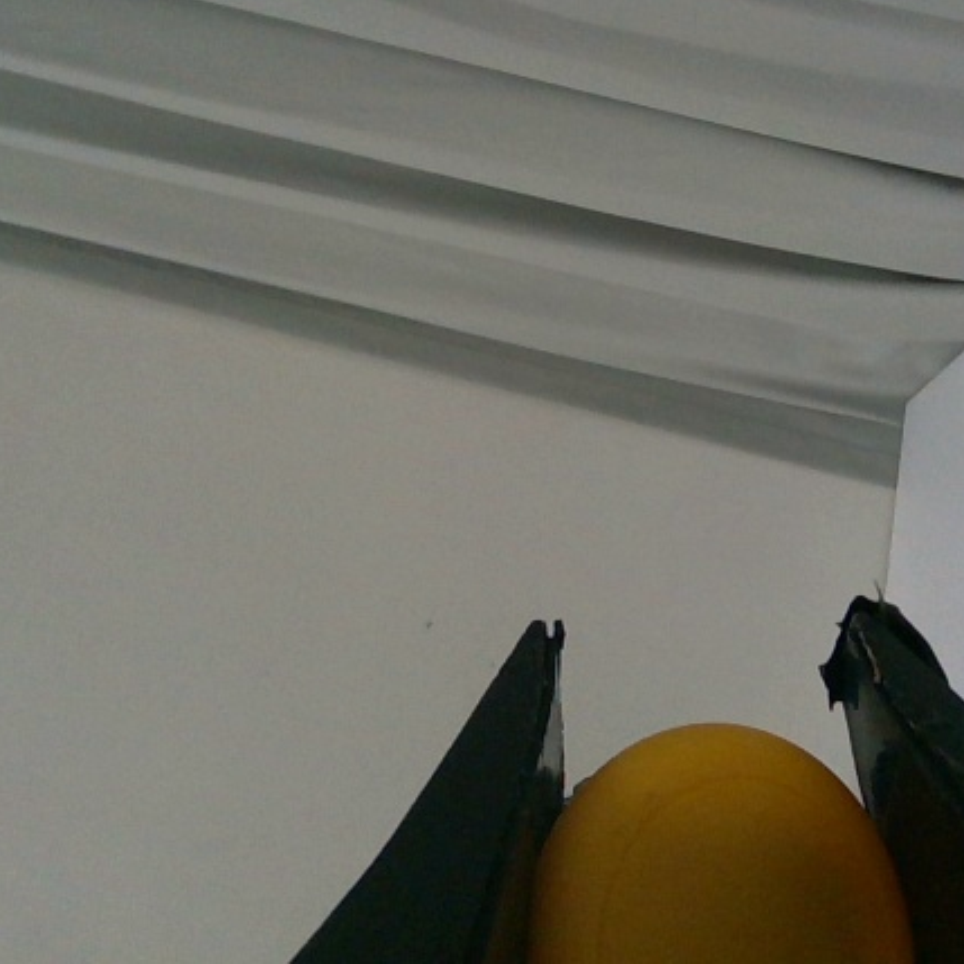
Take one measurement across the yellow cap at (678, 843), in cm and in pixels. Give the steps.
Real size ≈ 3.1 cm
Opposite edges: (547, 843), (881, 843)
Size in pixels = 881 - 547 = 334 px
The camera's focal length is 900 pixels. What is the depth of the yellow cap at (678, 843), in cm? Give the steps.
Depth = focal length * real size / size in pixels = 900 * 3.1 / 334 = 8.4 cm
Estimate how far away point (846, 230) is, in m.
0.648
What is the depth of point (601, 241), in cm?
70.6
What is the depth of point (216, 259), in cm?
85.3
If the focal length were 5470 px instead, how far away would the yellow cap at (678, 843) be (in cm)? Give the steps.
Depth = focal length * real size / size in pixels = 5470 * 3.1 / 334 = 50.8 cm
